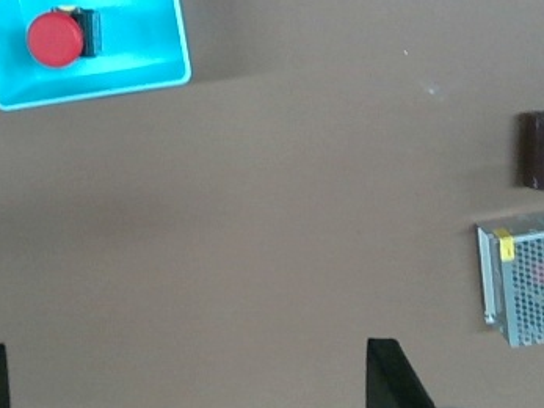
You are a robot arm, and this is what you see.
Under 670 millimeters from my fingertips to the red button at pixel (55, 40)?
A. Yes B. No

A. Yes

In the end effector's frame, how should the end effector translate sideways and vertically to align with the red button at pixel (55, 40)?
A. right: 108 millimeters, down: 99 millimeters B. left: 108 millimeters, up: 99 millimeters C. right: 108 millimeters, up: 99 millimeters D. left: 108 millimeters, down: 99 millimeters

B. left: 108 millimeters, up: 99 millimeters

